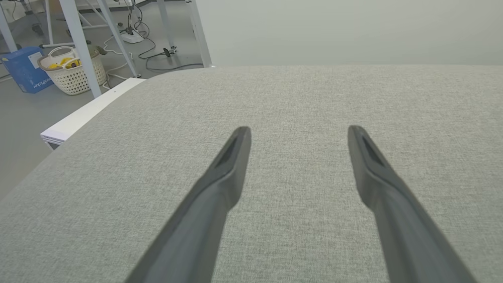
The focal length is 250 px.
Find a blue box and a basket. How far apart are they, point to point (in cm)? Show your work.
Blue box: at (22, 75), depth: about 113.9 cm
Basket: at (73, 70), depth: about 108.2 cm
Gap in the image plane: about 32.5 cm
Depth gap = 113.9 - 108.2 = 5.7 cm
Distance = sqrt(gap in the image plane^2 + depth gap^2) = sqrt(32.5^2 + 5.7^2) = 33.0 cm
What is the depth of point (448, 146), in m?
0.237
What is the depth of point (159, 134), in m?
0.289
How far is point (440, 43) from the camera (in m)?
0.583
